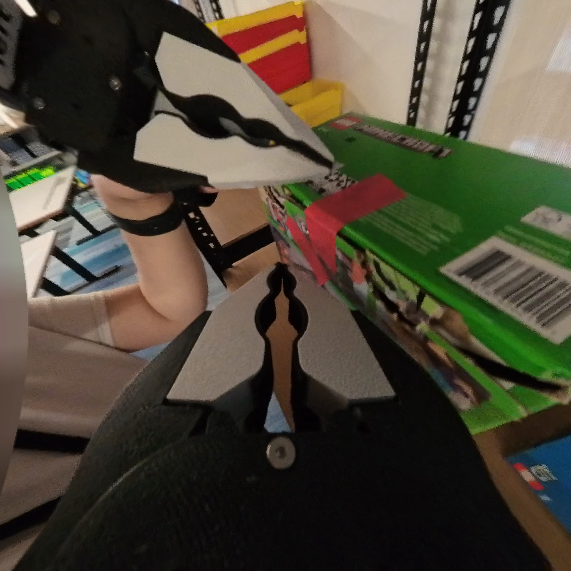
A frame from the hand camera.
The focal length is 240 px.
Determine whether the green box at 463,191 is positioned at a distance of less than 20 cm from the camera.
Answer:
Yes.
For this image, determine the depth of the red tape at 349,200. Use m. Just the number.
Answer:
0.113
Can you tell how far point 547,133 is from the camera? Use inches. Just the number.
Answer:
16.1
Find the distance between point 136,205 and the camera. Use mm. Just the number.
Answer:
205
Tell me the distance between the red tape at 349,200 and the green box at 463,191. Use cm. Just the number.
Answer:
4.6
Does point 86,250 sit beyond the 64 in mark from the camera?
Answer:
Yes.
